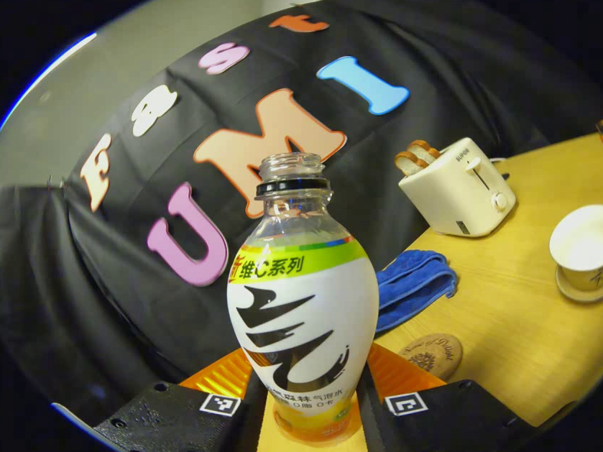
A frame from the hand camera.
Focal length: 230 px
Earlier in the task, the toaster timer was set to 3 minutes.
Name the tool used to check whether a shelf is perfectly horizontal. A spirit level
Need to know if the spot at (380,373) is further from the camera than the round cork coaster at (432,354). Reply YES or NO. NO
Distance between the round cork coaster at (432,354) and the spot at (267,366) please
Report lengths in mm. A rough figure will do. 189
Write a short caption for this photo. Robot gripper with a drink bottle at a breakfast table
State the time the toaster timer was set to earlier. 3 minutes
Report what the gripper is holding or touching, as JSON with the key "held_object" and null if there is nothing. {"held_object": "plastic bottle"}
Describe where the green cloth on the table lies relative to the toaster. The cloth is blue, not green, and it lies in front of the toaster, below it in the photo.
